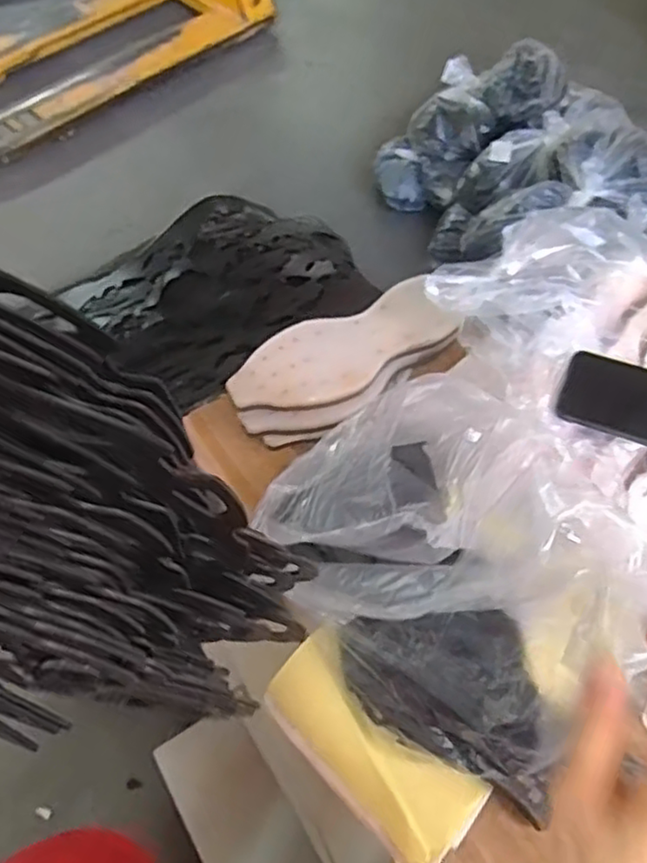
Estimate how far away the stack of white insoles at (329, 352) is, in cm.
75.9
